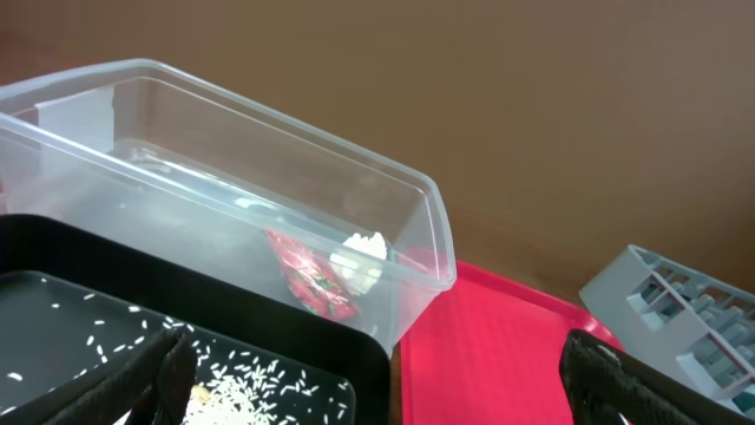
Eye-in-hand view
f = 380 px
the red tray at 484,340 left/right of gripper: Right.
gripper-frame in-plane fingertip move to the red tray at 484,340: Right by 10.8 cm / down by 21.6 cm.
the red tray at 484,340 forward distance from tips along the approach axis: 22.3 cm.
